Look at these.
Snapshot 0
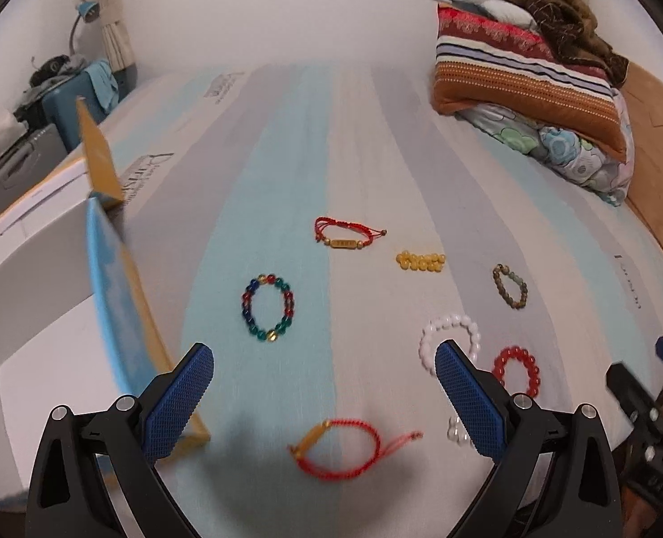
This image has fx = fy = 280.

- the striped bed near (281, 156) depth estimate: 46.3 cm
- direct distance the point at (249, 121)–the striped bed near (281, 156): 21.2 cm
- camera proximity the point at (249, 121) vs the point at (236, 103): The point at (249, 121)
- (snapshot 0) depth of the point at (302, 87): 73.6 cm
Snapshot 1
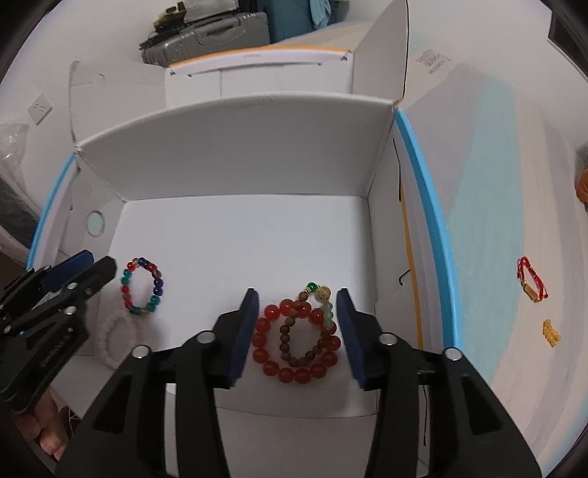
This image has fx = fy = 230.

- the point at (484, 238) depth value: 21.6 cm
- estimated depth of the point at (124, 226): 23.4 cm
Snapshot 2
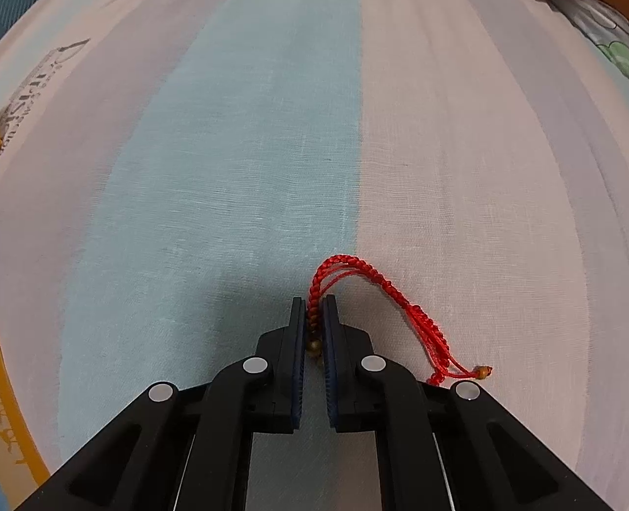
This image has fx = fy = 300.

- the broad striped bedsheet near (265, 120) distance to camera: 16.2 cm
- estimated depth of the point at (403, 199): 14.5 cm
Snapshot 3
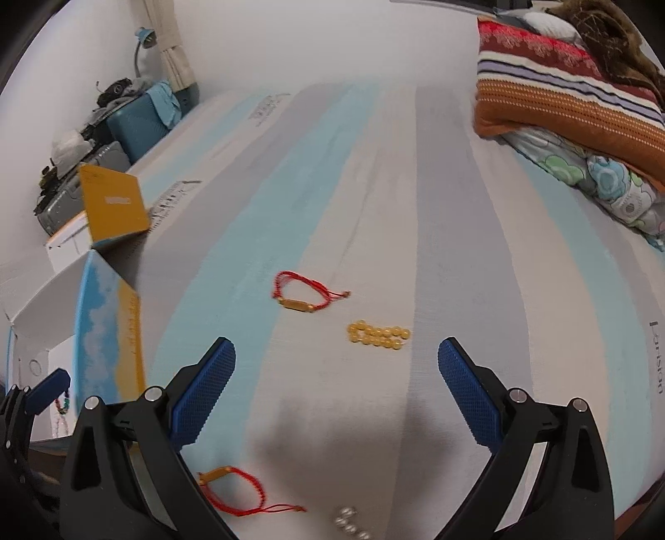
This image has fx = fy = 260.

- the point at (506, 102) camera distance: 44.5 cm
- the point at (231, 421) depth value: 20.5 cm
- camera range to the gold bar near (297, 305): 27.8 cm
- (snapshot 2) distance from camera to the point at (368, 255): 13.5 cm
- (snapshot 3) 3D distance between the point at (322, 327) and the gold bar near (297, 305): 3.8 cm
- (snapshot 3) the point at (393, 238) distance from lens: 34.5 cm
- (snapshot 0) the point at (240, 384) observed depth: 21.5 cm
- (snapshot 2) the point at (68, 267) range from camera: 12.9 cm
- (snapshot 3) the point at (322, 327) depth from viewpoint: 26.6 cm
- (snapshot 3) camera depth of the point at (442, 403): 20.7 cm
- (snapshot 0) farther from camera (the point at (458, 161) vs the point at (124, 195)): The point at (458, 161)
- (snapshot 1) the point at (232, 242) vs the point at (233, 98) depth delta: 8.2 cm
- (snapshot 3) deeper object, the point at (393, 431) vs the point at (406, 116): The point at (406, 116)
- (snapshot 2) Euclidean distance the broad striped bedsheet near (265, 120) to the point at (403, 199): 9.1 cm
